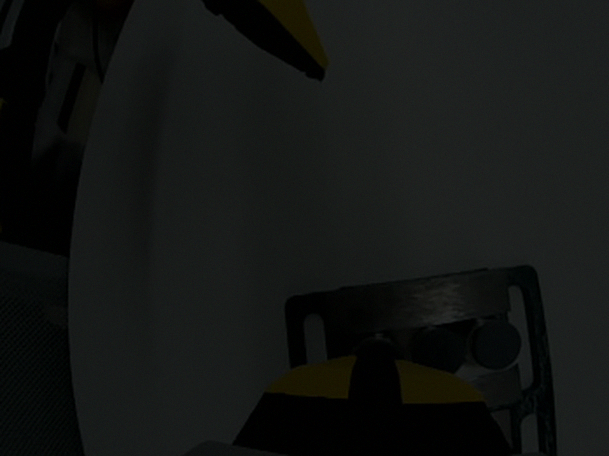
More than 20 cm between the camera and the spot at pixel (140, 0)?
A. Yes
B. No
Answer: A. Yes
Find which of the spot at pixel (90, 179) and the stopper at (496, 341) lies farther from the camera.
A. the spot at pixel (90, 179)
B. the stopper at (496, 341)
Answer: A. the spot at pixel (90, 179)
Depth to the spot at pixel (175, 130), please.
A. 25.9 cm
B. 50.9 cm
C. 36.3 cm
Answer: A. 25.9 cm
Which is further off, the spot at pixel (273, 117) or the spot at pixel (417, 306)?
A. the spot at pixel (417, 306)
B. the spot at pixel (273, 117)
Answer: B. the spot at pixel (273, 117)
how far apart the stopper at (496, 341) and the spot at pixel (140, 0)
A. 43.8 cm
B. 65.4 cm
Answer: A. 43.8 cm
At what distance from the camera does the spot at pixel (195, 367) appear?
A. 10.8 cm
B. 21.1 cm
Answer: B. 21.1 cm
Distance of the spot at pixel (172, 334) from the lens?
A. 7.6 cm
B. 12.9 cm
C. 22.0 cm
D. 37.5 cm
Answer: C. 22.0 cm
